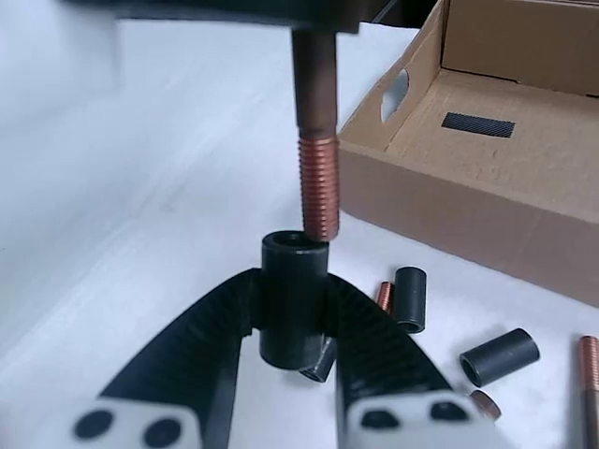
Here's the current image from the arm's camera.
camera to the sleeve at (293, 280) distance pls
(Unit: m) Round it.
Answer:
Estimated at 0.12 m.
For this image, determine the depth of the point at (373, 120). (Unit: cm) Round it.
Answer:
Maybe 29 cm.
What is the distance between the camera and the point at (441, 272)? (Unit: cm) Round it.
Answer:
Maybe 25 cm.
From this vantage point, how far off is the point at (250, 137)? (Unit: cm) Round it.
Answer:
Somewhere near 36 cm.
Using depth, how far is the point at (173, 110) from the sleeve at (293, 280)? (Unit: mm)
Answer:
It comes to 327 mm.
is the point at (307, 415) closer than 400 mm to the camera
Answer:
yes
